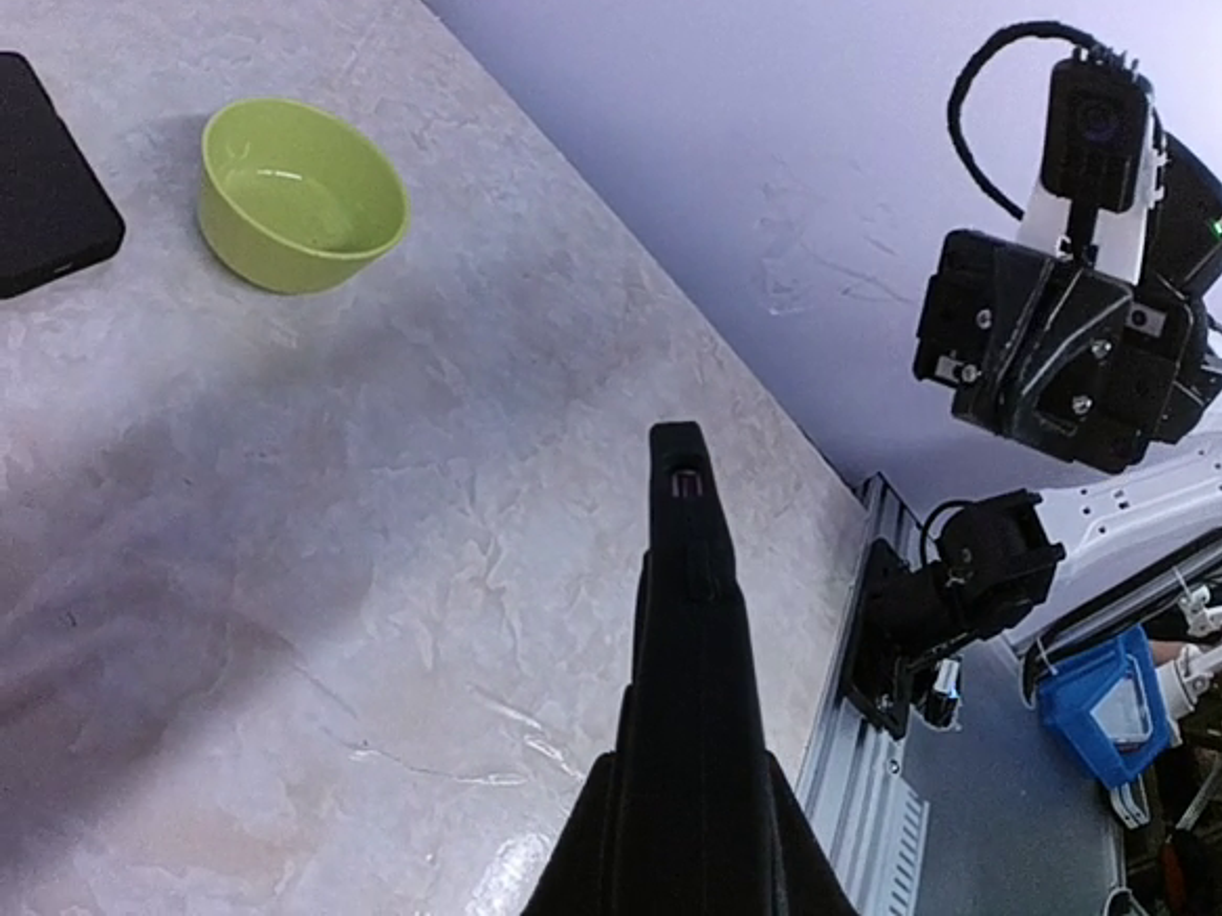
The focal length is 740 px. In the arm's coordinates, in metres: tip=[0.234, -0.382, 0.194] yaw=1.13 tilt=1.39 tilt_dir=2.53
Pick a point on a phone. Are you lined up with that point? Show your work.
Phone: at (63, 225)
Spot straight below the gripper: (296, 899)
Offset right in the image ≈ -0.199 m
Offset up in the image ≈ 0.192 m
Image right, in the arm's axes = (cos(yaw), sin(yaw)) = (cos(1.13), sin(1.13)) = (0.427, 0.904)
Image up, in the arm's axes = (-sin(yaw), cos(yaw)) = (-0.904, 0.427)
Move = offset right · image right + offset up · image up = -0.199 · (0.427, 0.904) + 0.192 · (-0.904, 0.427) = (-0.259, -0.098) m
Goal = tip + move = (0.234, -0.382) + (-0.259, -0.098) = (-0.025, -0.480) m
Distance to move = √((-0.259)² + (-0.098)²) = 0.277 m
Lined up (within 0.02 m)? 0.277 ≥ 0.02, so no
